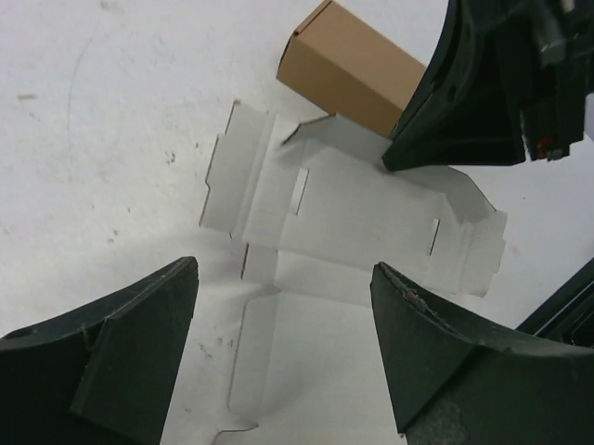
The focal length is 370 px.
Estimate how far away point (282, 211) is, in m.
0.225
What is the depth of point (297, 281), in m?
0.250
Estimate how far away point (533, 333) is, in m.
0.351
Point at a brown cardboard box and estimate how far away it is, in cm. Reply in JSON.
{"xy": [339, 62], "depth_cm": 33.8}
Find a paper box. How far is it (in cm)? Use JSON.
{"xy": [300, 190], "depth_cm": 23.0}
